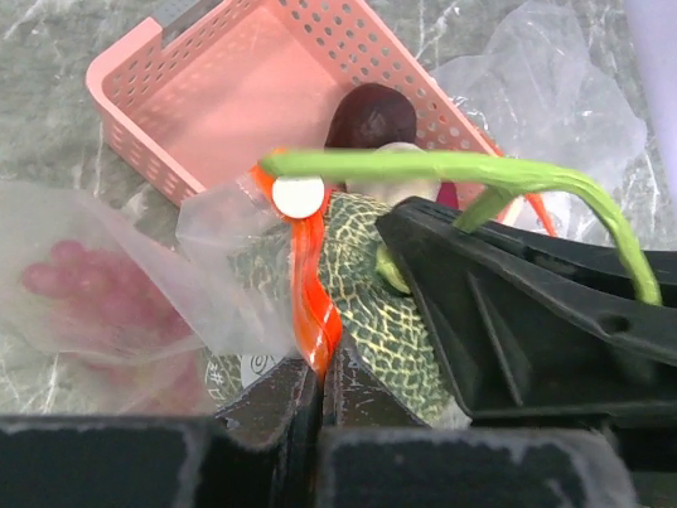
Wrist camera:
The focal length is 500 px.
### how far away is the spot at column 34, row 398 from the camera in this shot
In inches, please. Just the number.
12.5

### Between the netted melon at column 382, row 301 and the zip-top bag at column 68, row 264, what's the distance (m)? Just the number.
0.258

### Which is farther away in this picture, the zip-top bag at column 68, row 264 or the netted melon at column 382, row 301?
zip-top bag

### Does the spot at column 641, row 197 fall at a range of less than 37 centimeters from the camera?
No.

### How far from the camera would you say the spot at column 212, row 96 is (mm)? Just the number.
408

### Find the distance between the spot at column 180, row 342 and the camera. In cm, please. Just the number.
35.7

